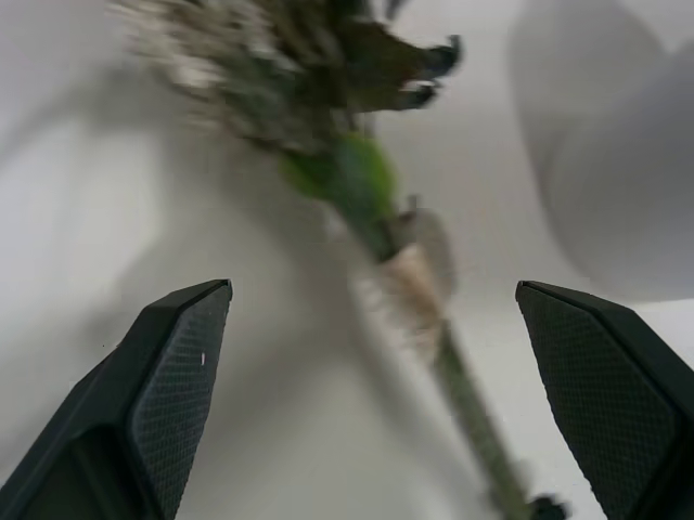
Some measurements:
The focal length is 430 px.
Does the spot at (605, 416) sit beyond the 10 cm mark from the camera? No
